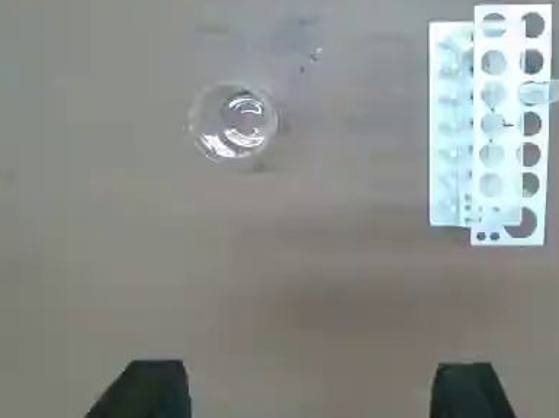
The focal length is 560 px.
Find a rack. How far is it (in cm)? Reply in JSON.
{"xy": [494, 122], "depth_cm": 51.5}
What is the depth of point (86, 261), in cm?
64.1
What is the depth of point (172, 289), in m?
0.644
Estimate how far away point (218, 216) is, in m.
0.630
